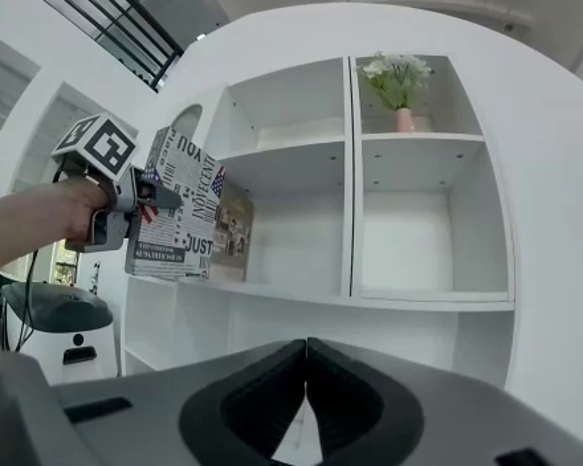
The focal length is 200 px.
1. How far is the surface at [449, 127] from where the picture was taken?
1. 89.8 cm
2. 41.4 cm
2.
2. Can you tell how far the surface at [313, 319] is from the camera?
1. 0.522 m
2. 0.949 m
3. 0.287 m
1.
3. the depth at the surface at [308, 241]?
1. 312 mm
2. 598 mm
2.
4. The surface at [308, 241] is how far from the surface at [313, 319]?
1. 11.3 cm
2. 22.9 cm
2.
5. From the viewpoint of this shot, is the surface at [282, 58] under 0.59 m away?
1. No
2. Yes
1.
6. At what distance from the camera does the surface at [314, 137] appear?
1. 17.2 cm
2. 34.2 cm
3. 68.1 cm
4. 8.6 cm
3.
